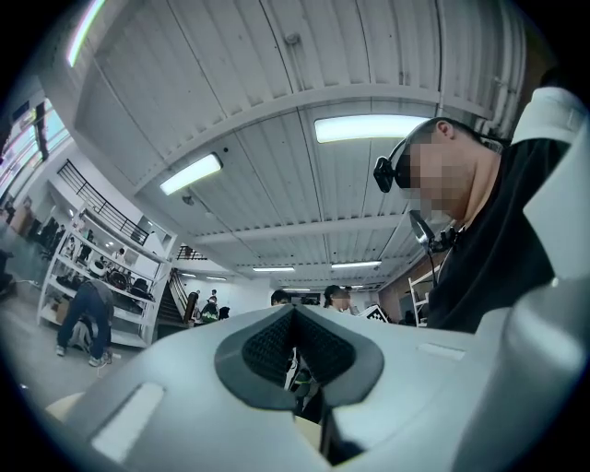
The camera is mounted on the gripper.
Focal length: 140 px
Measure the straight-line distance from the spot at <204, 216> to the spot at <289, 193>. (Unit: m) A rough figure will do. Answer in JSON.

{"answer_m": 1.9}

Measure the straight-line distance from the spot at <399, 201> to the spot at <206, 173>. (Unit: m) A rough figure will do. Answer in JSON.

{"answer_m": 2.7}

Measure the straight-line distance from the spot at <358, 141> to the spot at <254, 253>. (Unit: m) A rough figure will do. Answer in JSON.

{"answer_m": 3.5}

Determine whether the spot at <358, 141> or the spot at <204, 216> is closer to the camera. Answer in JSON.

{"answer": "spot at <358, 141>"}

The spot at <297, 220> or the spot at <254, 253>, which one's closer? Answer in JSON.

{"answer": "spot at <297, 220>"}

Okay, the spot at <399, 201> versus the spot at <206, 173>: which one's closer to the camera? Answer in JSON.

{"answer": "spot at <206, 173>"}

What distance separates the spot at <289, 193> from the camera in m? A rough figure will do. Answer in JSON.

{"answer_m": 2.0}

